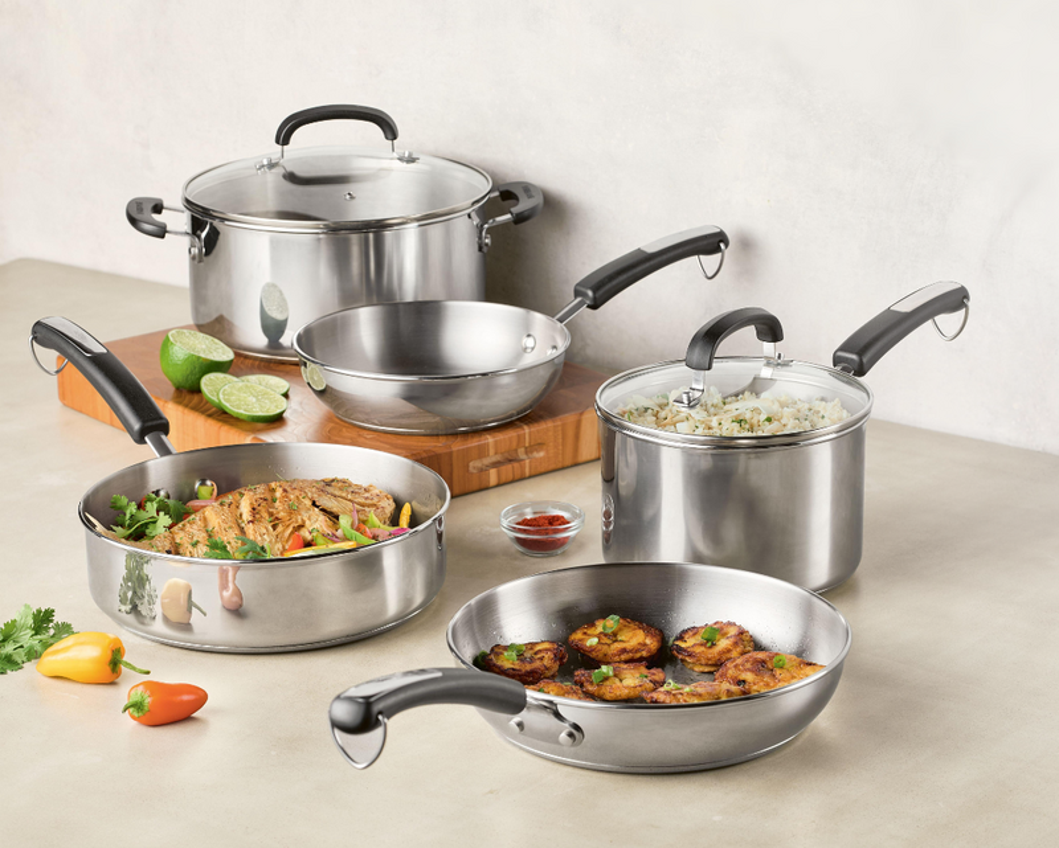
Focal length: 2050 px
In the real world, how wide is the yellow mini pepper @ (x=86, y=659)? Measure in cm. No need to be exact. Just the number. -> 3
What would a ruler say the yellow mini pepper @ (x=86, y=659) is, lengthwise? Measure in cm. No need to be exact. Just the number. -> 7
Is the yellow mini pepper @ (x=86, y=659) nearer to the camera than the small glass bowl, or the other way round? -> yellow mini pepper
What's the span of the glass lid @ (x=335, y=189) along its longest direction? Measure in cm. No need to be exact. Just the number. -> 28
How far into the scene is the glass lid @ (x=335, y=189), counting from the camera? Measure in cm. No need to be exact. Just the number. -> 184
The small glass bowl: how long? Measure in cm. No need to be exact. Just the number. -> 6
